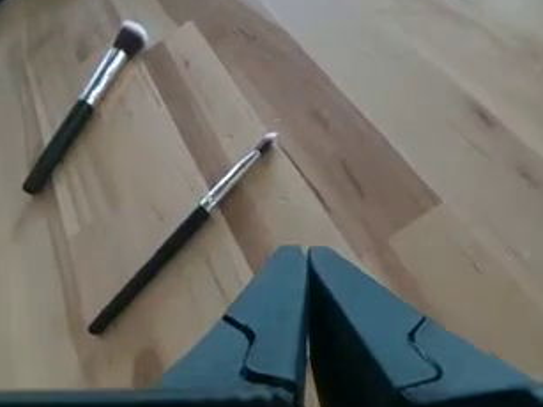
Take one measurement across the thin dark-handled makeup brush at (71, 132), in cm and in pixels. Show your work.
Real size: about 13.5 cm
Endpoints: (34, 193), (139, 25)
Size in the image = sqrt((139 - 34)^2 + (193 - 25)^2) = 198 px
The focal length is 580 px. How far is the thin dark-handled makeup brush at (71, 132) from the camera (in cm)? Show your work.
Depth = focal length * real size / size in the image = 580 * 13.5 / 198 = 39.5 cm
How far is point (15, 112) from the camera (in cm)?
43.2
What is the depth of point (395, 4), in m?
0.327
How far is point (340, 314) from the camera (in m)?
0.079
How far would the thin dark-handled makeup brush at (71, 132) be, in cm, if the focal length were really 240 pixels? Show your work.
Depth = focal length * real size / size in the image = 240 * 13.5 / 198 = 16.4 cm
